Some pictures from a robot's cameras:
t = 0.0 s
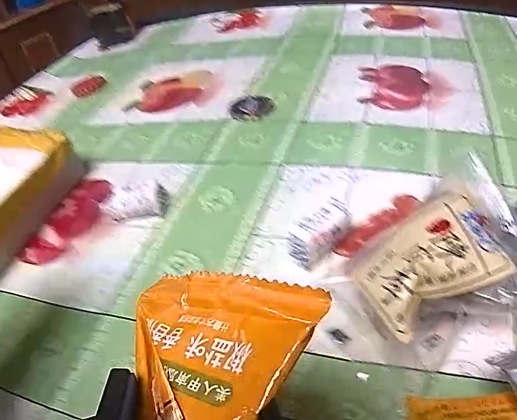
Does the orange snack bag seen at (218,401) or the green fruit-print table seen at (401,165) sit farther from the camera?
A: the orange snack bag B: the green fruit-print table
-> B
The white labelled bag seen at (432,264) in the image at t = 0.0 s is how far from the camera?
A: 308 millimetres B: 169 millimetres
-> B
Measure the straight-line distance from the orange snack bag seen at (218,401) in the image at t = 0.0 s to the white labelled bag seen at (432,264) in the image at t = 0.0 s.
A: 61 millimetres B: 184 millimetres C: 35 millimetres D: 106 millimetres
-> D
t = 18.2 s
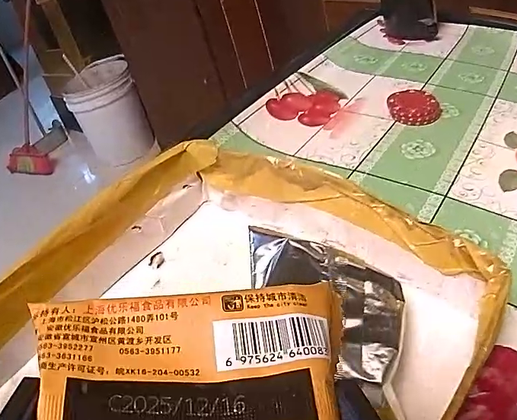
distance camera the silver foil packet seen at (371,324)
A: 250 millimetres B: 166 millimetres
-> B
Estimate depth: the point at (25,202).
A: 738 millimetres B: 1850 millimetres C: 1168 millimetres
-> B
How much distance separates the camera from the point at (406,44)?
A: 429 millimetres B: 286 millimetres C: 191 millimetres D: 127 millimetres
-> A
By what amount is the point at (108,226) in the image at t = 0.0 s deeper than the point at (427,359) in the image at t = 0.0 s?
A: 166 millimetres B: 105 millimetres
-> B
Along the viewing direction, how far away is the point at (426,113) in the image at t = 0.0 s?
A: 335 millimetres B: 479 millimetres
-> A
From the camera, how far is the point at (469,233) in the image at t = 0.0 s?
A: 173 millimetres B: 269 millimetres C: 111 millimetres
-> A
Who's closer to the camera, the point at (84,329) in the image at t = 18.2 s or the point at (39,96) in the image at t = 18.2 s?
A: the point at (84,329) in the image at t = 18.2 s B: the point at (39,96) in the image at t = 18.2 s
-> A
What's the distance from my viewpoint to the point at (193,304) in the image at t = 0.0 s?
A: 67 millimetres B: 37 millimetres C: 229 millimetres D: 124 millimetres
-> D
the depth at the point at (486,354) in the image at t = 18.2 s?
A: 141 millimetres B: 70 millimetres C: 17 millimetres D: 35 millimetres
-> A
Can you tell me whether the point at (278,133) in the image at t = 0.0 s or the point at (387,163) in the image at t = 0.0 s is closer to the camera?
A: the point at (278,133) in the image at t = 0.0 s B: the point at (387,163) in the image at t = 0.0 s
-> B
